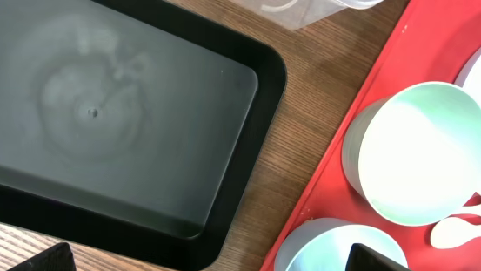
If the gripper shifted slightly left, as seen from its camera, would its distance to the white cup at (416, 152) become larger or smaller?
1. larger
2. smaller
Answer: 1
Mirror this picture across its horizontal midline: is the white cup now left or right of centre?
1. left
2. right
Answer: 2
